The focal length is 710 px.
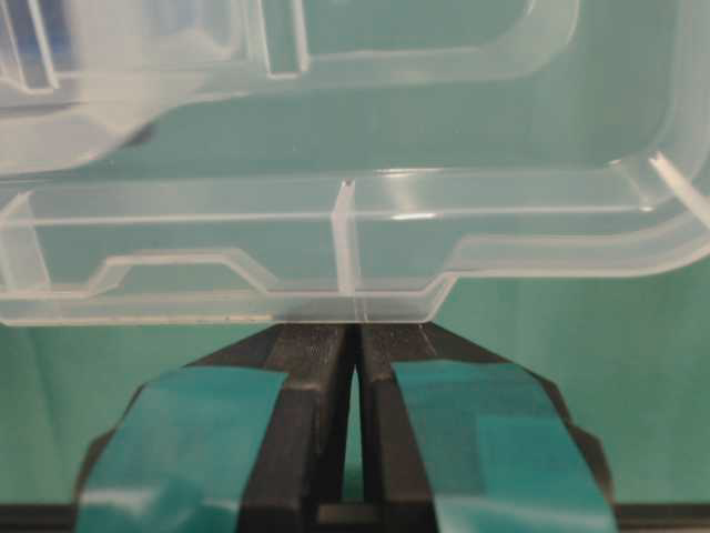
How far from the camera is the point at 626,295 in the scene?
348 mm

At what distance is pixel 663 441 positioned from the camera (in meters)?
0.373

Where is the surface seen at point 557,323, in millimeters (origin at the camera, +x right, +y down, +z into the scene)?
(108, 31, 355)

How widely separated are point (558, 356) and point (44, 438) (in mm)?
276

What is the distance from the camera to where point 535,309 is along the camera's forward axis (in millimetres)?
354

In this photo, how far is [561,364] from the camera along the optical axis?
1.187ft

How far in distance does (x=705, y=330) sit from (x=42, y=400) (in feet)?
1.127

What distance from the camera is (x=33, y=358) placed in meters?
0.366

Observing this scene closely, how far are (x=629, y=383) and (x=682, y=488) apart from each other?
0.238 ft

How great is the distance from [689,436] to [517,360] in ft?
0.337

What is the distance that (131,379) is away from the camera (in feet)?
1.211

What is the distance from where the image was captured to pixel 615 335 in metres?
0.355

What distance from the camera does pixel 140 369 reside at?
0.367 m

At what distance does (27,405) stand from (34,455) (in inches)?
1.20

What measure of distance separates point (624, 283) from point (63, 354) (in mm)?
286

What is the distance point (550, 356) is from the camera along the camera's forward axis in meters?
0.361

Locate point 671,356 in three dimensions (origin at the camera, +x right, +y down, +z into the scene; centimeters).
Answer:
(16.7, 4.8, 35.7)

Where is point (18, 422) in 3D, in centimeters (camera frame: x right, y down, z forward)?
(-17.4, 8.6, 37.7)
